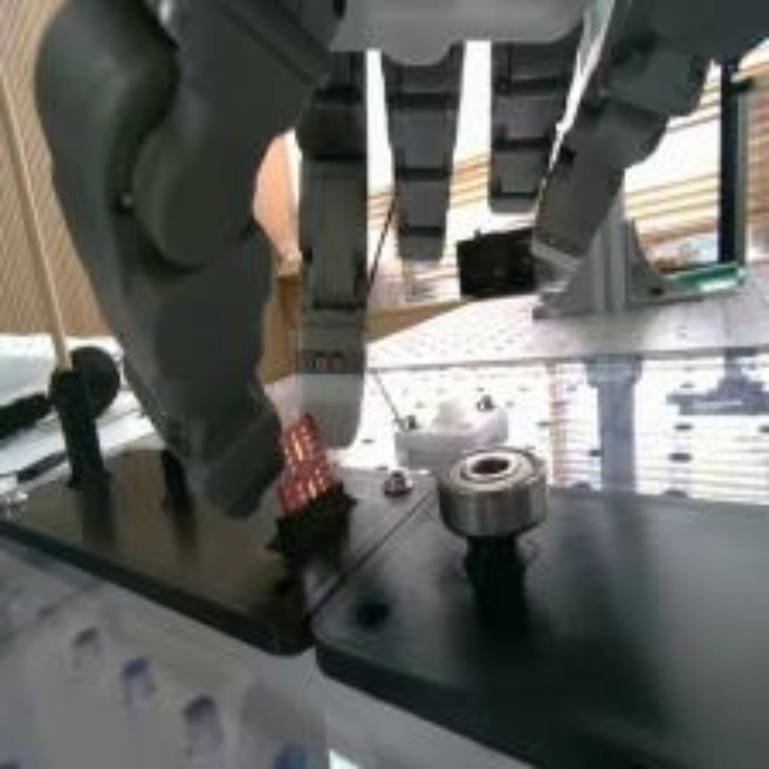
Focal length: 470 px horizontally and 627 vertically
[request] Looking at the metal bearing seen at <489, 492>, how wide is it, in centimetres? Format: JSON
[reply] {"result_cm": 2.1}
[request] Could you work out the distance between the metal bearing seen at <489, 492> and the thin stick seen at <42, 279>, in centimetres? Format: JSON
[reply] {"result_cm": 21.6}
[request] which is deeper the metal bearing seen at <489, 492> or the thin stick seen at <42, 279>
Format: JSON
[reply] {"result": "thin stick"}
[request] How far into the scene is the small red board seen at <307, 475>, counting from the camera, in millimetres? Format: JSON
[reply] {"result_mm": 139}
